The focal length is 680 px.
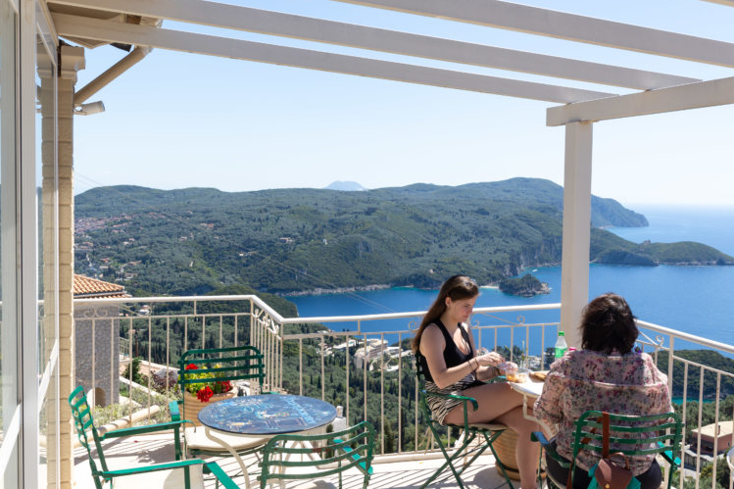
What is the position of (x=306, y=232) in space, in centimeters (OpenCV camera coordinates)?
(-148, -28, 1649)

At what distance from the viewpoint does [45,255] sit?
10.7 feet

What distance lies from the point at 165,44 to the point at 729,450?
10.7 feet

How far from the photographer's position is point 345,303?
45.0 ft

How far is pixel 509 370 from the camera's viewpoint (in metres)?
3.84

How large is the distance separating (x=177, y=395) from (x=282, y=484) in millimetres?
4720

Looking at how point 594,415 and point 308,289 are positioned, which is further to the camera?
point 308,289

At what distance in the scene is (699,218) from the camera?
60.5ft

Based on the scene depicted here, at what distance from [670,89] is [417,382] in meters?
2.33

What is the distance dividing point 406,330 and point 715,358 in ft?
6.55

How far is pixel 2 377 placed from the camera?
199cm

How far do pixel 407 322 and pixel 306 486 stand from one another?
6.58 ft

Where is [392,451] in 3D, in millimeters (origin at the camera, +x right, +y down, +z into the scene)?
(192, 1558, 5102)

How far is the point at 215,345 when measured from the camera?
700 centimetres

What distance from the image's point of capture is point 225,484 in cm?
267

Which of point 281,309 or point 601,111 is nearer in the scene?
point 601,111

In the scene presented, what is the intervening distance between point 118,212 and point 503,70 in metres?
12.9

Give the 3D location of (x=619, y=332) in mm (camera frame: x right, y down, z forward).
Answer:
(1155, 403, 3103)

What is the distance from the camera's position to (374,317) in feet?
15.9

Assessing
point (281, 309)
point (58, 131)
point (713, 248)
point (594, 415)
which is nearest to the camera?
point (594, 415)

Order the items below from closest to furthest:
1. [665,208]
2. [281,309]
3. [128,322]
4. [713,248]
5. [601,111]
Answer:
[601,111] < [128,322] < [281,309] < [713,248] < [665,208]

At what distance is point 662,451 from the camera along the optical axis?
3.13m

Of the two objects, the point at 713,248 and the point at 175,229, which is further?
the point at 175,229
